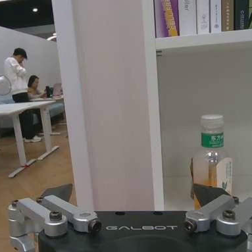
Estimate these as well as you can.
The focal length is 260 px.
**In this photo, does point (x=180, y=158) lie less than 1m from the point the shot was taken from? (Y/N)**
Y

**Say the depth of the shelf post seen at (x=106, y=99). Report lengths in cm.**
71.5cm or so.

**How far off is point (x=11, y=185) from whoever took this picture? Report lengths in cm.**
Close to 263.0cm.

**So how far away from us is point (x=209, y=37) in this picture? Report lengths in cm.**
That's 41.6cm.

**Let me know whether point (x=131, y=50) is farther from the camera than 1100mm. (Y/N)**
N

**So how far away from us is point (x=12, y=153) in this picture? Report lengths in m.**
Roughly 3.746m from the viewpoint.

